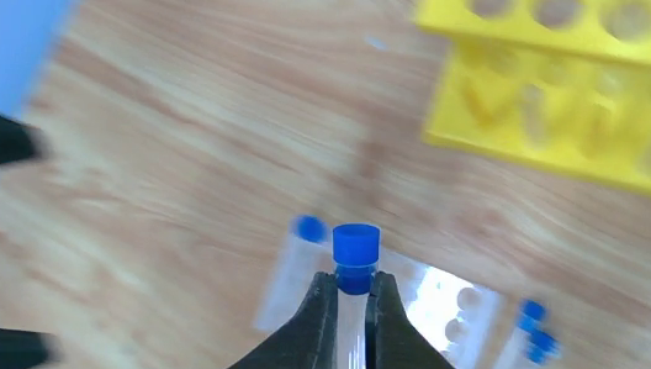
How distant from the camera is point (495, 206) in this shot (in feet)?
1.05

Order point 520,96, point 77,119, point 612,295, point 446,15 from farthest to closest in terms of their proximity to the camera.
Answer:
point 77,119 → point 520,96 → point 612,295 → point 446,15

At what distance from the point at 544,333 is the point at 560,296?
24 mm

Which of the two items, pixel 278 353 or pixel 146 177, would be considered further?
pixel 146 177

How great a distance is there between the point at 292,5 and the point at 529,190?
22.3 centimetres

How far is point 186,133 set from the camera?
0.42 m

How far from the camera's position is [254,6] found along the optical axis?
16.66 inches

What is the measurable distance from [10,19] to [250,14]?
0.24m

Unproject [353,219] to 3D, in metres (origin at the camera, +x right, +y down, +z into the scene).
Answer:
(0.019, 0.024, 0.357)

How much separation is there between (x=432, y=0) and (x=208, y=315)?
0.26 metres

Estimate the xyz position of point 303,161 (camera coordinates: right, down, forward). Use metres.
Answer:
(-0.014, -0.016, 0.380)

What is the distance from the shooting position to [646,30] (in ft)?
0.74

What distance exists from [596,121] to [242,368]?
0.912ft

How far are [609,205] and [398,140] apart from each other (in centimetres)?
13.8

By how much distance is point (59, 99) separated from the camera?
0.49 meters

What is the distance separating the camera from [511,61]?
0.32m

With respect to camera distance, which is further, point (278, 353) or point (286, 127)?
point (286, 127)

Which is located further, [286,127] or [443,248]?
[286,127]

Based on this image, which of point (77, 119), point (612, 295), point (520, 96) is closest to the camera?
point (612, 295)

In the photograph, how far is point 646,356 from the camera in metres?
0.27

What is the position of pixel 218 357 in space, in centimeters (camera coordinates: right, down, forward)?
(-7.5, 12.2, 37.7)

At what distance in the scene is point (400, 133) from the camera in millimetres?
356

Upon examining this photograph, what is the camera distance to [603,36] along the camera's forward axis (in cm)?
22.9
